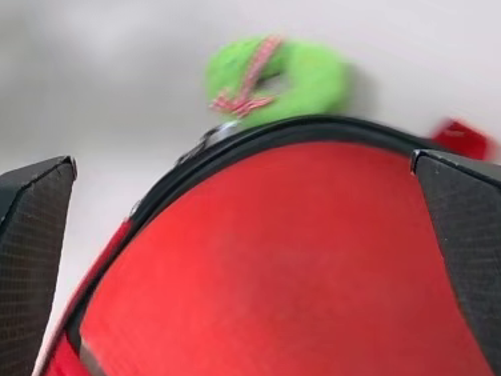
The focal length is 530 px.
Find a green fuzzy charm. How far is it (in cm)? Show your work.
Location: (311, 74)
Edge pixels: (207, 90), (347, 65)
Size in the image = √((347 - 207)² + (90 - 65)²) = 142 px
Real size ≈ 7.1 cm
Depth = focal length × real size / size in the image = 530 × 7.1 / 142 = 26.5 cm
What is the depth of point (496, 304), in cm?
7.6
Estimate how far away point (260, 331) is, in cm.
18.2
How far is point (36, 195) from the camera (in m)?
0.081
